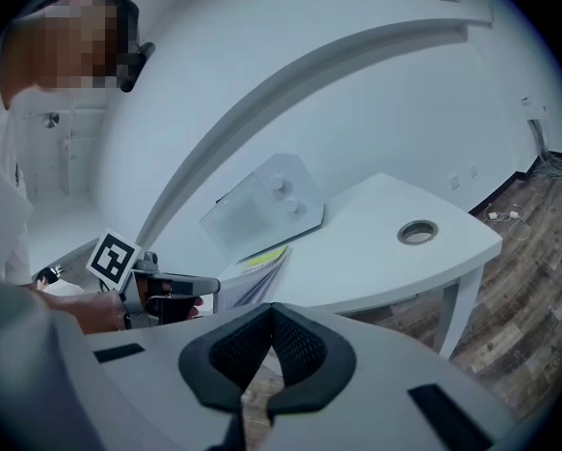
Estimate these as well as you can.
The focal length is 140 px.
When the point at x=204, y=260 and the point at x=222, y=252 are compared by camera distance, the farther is the point at x=204, y=260.
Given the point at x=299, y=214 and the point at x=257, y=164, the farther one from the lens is the point at x=257, y=164.
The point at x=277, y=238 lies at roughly 0.494 meters from the camera.
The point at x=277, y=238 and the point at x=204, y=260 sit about 1.156 meters from each other.
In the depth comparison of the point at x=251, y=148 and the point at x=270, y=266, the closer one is the point at x=270, y=266.
